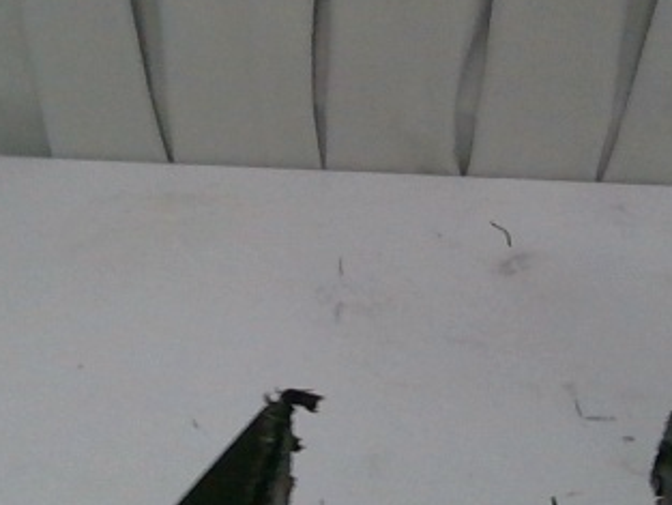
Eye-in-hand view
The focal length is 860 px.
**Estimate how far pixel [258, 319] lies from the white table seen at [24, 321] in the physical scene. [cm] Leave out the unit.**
14.0

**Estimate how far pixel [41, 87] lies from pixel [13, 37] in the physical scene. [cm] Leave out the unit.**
4.0

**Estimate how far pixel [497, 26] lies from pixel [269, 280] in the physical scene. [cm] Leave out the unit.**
23.5

